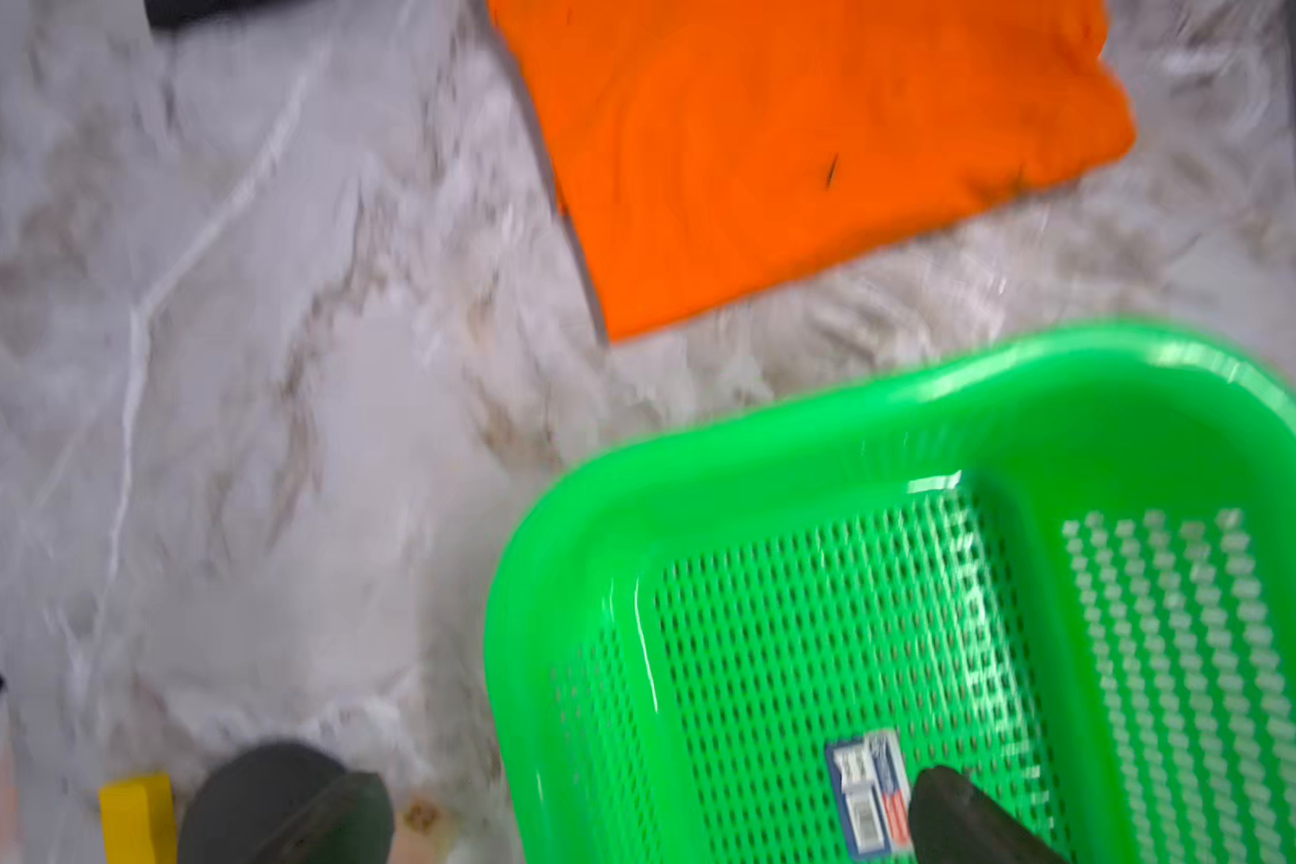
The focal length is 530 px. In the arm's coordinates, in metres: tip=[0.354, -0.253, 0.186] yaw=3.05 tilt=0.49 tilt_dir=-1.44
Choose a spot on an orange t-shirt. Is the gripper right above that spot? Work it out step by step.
Orange t-shirt: pixel (765, 136)
Spot straight below the gripper: (697, 602)
Error right in the image ≈ 0.036 m
Error up in the image ≈ 0.214 m
Image right, in the arm's axes = (cos(yaw), sin(yaw)) = (cos(3.05), sin(3.05)) = (-0.996, 0.091)
Image up, in the arm's axes = (-sin(yaw), cos(yaw)) = (-0.091, -0.996)
Move = error right × image right + error up × image up = 0.036 × (-0.996, 0.091) + 0.214 × (-0.091, -0.996) = (-0.055, -0.210) m
Goal = tip + move = (0.354, -0.253) + (-0.055, -0.210) = (0.299, -0.463) m
Length of the move = √((-0.055)² + (-0.210)²) = 0.217 m
Lined up (within 0.02 m)? 0.217 ≥ 0.02, so no
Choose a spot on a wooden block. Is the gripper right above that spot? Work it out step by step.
Wooden block: pixel (427, 827)
Spot straight below the gripper: (697, 602)
Error right in the image ≈ -0.131 m
Error up in the image ≈ -0.101 m
Image right, in the arm's axes = (cos(yaw), sin(yaw)) = (cos(3.05), sin(3.05)) = (-0.996, 0.091)
Image up, in the arm's axes = (-sin(yaw), cos(yaw)) = (-0.091, -0.996)
Move = error right × image right + error up × image up = -0.131 × (-0.996, 0.091) + (-0.101) × (-0.091, -0.996) = (0.140, 0.089) m
Goal = tip + move = (0.354, -0.253) + (0.140, 0.089) = (0.494, -0.164) m
Length of the move = √(0.140² + 0.089²) = 0.166 m
Lined up (within 0.02 m)? 0.166 ≥ 0.02, so no
